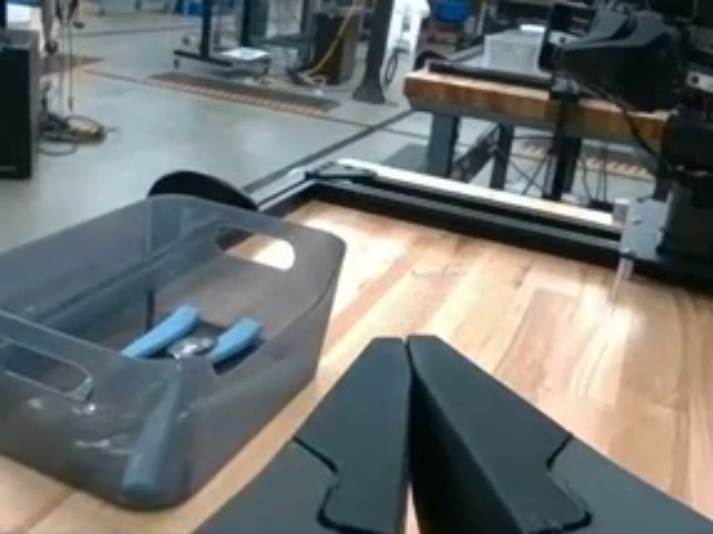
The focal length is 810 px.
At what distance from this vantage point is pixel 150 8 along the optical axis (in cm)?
591.7

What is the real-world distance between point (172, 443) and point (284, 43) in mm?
5686

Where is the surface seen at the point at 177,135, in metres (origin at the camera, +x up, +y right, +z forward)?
(0.721, -0.980, 4.358)

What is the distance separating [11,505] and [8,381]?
0.054 meters

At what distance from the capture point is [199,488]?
38.5 cm

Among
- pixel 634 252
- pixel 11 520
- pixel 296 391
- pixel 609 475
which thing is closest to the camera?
pixel 609 475

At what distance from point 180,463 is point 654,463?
0.848 feet

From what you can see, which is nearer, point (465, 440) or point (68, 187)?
point (465, 440)

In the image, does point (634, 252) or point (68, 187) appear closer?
point (634, 252)

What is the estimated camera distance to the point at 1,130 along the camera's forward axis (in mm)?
3489

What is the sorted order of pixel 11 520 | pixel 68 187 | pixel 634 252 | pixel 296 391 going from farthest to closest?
pixel 68 187 > pixel 634 252 > pixel 296 391 > pixel 11 520

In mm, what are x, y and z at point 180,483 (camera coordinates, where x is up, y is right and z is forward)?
(-98, -80, 367)

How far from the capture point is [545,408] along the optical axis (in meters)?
0.493

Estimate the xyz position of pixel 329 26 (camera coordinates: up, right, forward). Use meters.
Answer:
(1.680, -0.194, 5.544)

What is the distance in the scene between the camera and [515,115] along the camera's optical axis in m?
1.759

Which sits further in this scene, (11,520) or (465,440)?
(11,520)

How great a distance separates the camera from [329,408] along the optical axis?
0.082m

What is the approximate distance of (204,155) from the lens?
4.066m

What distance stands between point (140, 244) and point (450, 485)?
0.466m

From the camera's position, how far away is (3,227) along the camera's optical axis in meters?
2.936

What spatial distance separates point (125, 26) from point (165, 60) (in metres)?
0.441

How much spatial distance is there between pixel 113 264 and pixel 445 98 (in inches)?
54.87

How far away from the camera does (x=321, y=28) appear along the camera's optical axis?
555.6cm
